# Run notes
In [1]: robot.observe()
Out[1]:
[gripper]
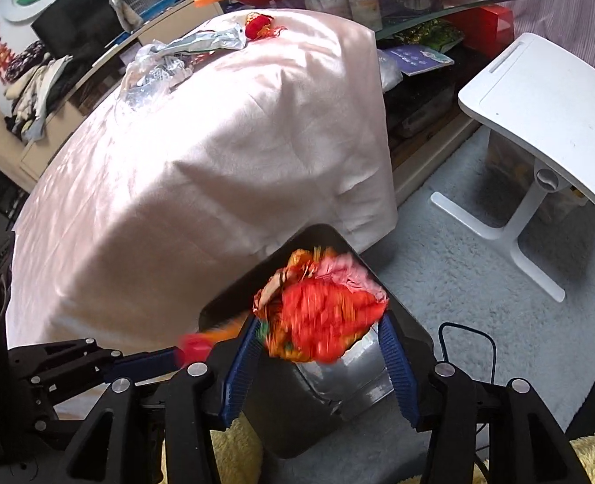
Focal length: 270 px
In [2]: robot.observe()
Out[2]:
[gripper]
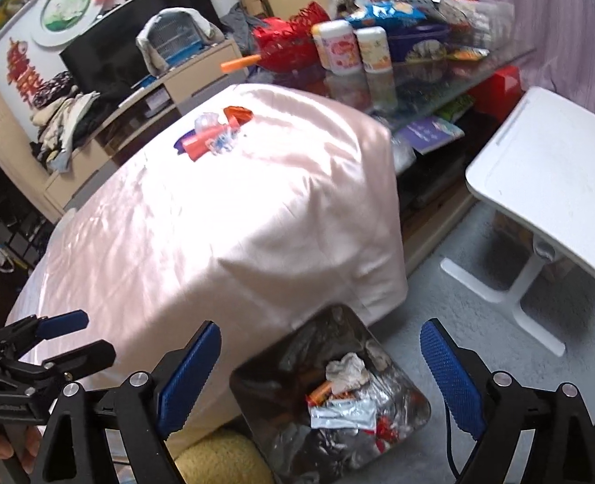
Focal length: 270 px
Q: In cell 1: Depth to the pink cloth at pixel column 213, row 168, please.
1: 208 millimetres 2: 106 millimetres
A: 1
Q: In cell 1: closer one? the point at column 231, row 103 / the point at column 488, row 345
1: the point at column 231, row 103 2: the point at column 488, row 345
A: 1
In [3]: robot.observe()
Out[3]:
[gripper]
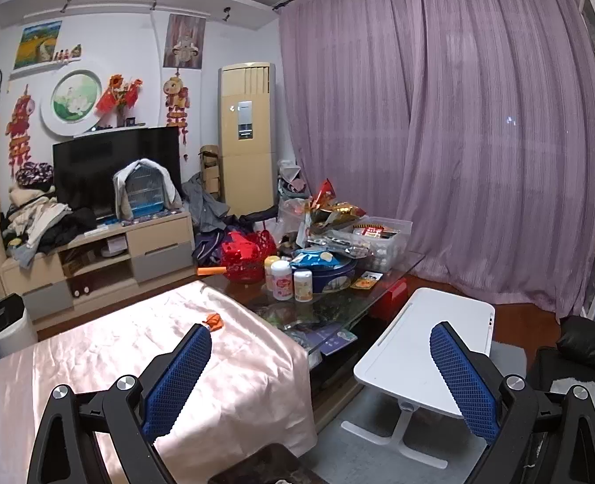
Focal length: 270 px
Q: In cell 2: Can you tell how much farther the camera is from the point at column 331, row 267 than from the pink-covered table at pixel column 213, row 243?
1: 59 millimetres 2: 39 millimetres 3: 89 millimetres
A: 1
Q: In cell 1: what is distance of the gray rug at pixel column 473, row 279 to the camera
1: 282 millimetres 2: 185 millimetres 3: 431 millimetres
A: 3
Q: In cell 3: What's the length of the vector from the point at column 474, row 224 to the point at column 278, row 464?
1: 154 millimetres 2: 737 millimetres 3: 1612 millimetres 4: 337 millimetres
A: 3
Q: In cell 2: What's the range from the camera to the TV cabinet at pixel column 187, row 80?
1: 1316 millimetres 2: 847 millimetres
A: 1
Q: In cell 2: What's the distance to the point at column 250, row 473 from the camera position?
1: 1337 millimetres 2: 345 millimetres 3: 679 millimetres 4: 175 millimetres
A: 2
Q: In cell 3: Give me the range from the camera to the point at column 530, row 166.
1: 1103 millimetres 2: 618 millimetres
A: 1
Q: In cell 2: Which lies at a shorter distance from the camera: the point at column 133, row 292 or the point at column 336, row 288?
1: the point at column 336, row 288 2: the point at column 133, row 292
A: 2
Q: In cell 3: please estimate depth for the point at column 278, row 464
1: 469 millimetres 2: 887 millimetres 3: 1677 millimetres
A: 1
